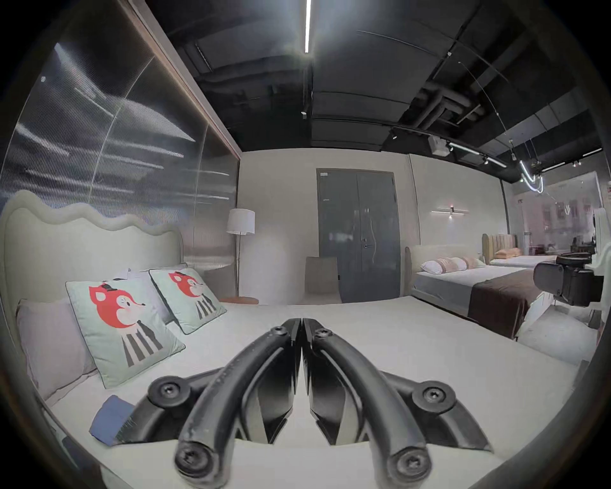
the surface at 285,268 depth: 286.4 centimeters
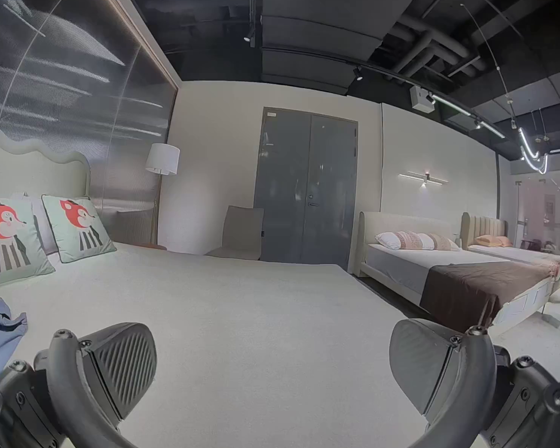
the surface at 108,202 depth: 164.6 centimeters
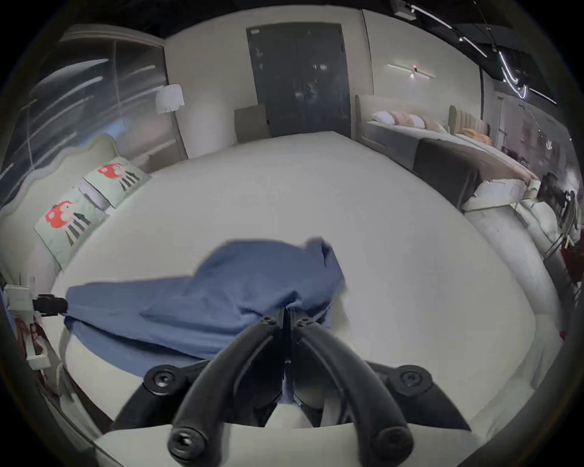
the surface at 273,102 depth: 212.1 centimeters
